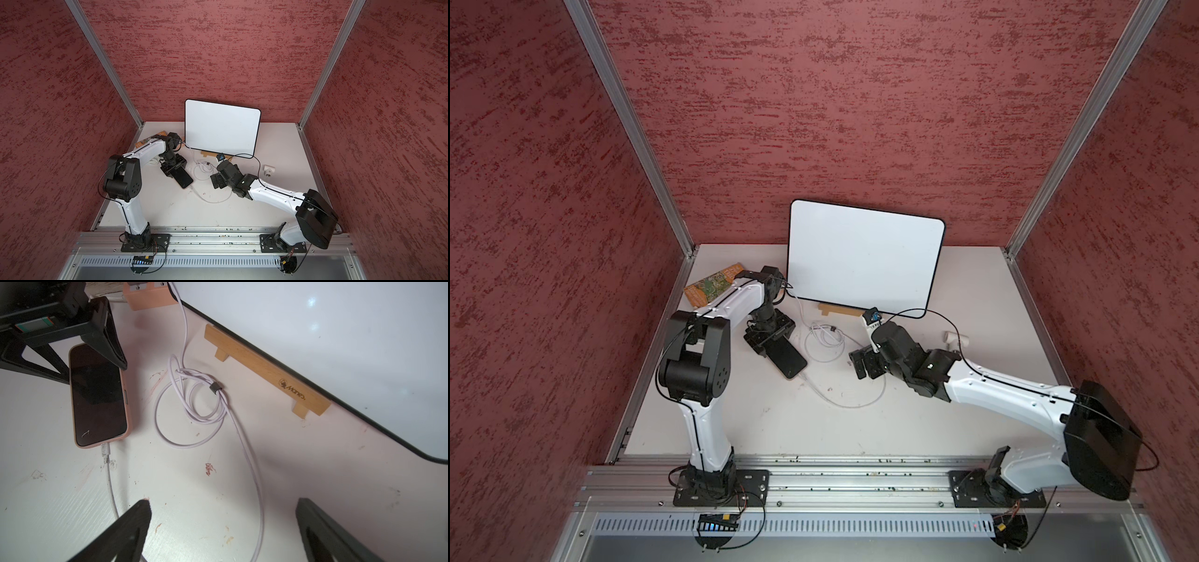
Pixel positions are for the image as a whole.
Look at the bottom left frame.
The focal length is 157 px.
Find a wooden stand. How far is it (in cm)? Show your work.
Position in the image: (264, 369)
Opposite edges: (204, 335), (322, 414)
Size in the image = √((322 - 204)² + (414 - 335)²) = 142 px
True size ≈ 19.0 cm
Distance = focal length × true size / size in the image = 157 × 19.0 / 142 = 21.0 cm
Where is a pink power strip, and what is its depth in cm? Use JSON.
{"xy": [150, 294], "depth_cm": 31.7}
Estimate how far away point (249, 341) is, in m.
0.218
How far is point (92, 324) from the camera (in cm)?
15.8
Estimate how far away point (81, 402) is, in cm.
21.4
